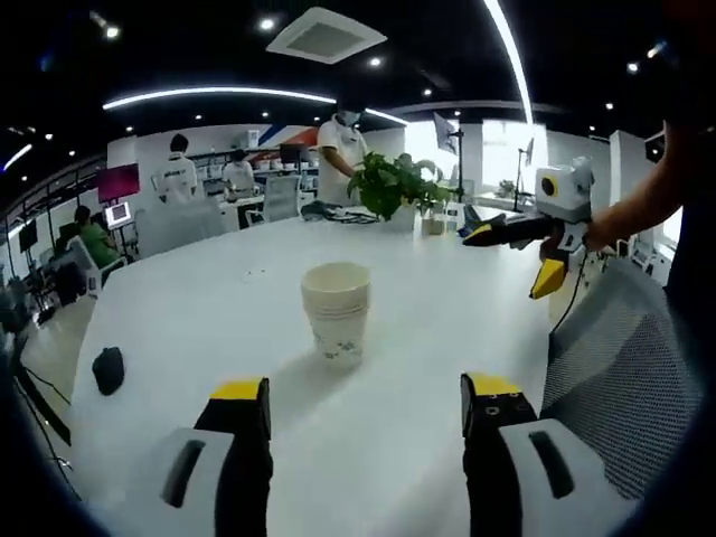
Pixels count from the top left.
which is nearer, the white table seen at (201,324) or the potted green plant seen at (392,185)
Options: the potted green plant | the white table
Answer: the white table
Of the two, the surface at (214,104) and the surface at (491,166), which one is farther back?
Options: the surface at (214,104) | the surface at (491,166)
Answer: the surface at (491,166)
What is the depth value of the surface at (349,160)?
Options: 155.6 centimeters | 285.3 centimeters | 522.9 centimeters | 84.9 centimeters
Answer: 155.6 centimeters
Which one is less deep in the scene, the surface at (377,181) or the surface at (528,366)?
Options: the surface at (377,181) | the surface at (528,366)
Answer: the surface at (528,366)
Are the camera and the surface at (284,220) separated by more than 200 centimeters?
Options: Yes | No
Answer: No
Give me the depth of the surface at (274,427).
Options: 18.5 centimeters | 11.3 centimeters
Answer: 18.5 centimeters
